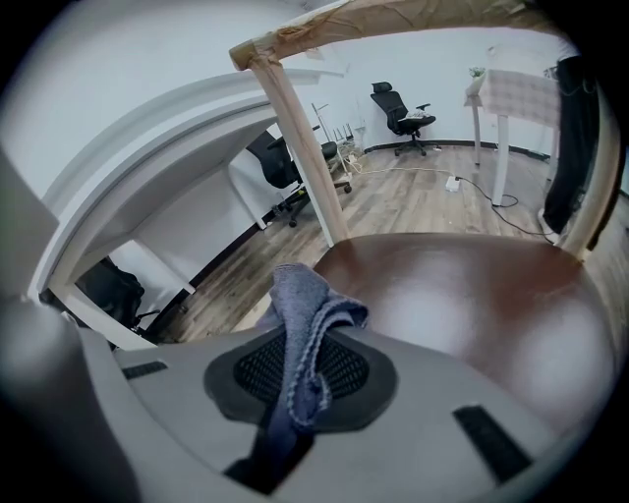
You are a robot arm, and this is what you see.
> Range to the cloth seen at (x=301, y=323)?
8.6 centimetres
> How far is the spot at (x=392, y=207) from where the picture was taken?
88.8 centimetres
> If you measured from the camera, would the spot at (x=319, y=309) or the spot at (x=260, y=138) be closer?
The spot at (x=319, y=309)
> closer to camera: the spot at (x=339, y=363) or the spot at (x=222, y=222)?
The spot at (x=339, y=363)
> If I drew a straight line from the cloth seen at (x=301, y=323) to the spot at (x=339, y=363), how long would it be?
3.4 centimetres
> Which is the more distant of the spot at (x=198, y=231) and the spot at (x=427, y=249)?
The spot at (x=198, y=231)
> If you measured straight from the spot at (x=319, y=309) to the spot at (x=222, y=222) with a ruler, what would you get?
140.5 centimetres
